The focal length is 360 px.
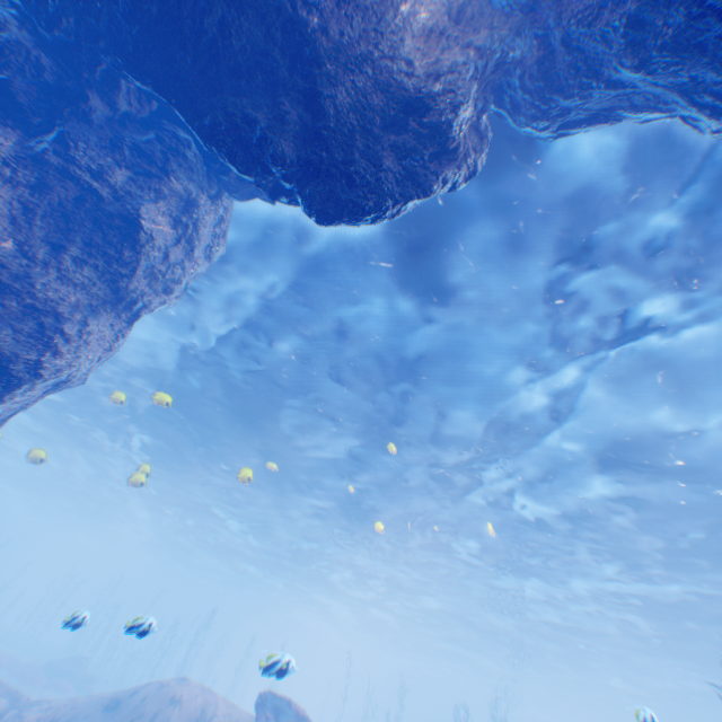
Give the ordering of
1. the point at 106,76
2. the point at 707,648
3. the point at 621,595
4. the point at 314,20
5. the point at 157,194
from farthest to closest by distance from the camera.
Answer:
the point at 707,648
the point at 621,595
the point at 157,194
the point at 106,76
the point at 314,20

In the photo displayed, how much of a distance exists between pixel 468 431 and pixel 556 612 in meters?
20.6

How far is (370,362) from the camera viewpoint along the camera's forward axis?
1272cm

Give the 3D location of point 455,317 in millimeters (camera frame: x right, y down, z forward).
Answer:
(2728, -1258, 10453)

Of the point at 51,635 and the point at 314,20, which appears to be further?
the point at 51,635

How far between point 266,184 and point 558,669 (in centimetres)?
4989

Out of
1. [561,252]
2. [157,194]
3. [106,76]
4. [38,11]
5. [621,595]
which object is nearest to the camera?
[38,11]

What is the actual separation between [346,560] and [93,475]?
951 inches

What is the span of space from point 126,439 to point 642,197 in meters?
28.6

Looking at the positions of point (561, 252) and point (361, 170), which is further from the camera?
point (561, 252)

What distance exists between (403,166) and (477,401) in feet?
29.9

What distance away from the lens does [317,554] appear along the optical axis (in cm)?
3092

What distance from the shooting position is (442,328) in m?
10.9

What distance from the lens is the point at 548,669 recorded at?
37156 millimetres

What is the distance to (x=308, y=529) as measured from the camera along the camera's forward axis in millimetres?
27047

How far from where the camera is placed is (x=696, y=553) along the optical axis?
1544 cm

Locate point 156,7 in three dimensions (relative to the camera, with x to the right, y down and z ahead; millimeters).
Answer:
(-2776, -4795, 4895)

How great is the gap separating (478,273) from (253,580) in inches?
2037

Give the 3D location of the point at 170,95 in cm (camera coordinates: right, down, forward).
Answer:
(-296, -414, 562)

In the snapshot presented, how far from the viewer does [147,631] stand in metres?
6.09

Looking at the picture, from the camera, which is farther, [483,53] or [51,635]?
[51,635]

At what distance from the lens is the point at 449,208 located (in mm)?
8406

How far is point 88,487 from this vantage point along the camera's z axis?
120ft
